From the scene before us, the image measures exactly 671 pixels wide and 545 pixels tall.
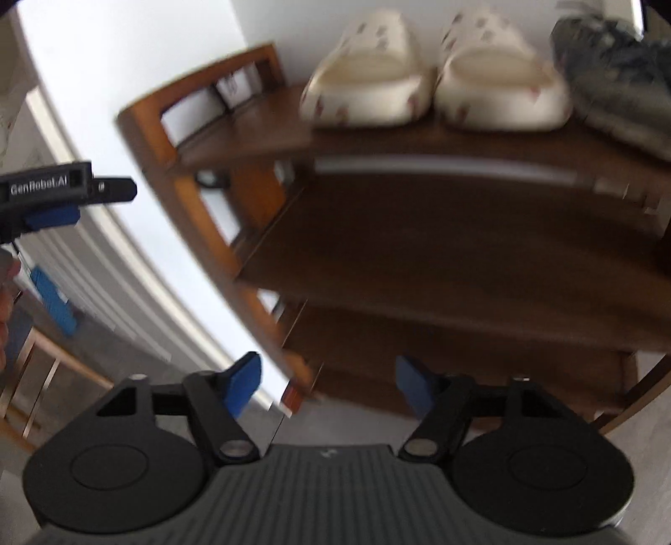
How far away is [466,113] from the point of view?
18.2cm

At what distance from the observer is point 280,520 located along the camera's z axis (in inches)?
1.55

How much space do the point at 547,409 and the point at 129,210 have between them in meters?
0.47

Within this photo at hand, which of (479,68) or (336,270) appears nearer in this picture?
(479,68)

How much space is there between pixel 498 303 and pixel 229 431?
12.23 inches

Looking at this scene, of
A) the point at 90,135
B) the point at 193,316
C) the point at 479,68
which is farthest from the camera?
the point at 193,316

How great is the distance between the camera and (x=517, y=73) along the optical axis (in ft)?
0.51

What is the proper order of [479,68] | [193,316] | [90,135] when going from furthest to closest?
[193,316], [90,135], [479,68]

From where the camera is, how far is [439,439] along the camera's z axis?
0.06 metres

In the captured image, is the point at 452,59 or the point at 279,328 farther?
the point at 279,328

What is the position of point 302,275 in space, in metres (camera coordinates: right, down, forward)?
(-0.035, -0.011, 0.418)

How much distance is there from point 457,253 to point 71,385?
156.8cm

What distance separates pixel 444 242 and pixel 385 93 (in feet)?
0.74

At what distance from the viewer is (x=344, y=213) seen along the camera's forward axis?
1.577 ft

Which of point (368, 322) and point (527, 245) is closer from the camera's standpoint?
point (527, 245)

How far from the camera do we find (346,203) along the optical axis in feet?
1.63

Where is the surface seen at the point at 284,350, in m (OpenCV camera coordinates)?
(-0.081, 0.123, 0.570)

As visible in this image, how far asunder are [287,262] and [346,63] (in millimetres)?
287

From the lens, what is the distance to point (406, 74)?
0.644ft

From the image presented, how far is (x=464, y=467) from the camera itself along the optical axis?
0.05 meters

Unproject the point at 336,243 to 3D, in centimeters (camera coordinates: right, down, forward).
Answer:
(1.1, -5.7, 44.0)

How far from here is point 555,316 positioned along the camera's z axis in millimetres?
267

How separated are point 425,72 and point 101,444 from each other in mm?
287
